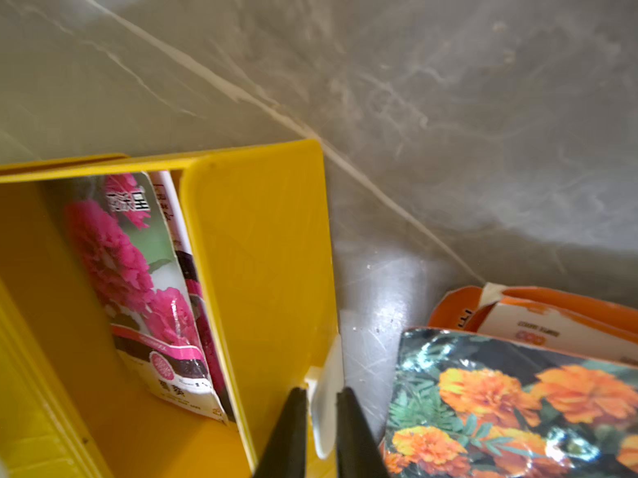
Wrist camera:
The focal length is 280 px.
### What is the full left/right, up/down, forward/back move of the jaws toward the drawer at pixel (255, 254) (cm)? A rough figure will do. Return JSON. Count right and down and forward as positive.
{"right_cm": -2, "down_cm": -5, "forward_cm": 1}

